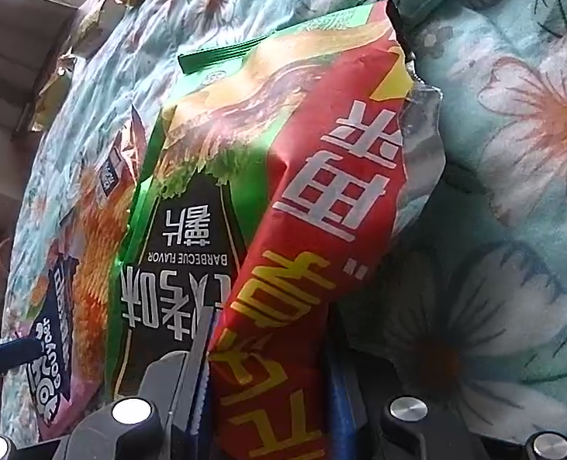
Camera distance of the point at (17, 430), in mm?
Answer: 359 millimeters.
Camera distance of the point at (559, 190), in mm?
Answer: 107 millimeters.
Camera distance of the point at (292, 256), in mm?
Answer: 99 millimeters.
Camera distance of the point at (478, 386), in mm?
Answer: 109 millimeters.
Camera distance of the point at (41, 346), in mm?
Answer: 310 millimeters.
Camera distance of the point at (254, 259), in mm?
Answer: 101 millimeters.
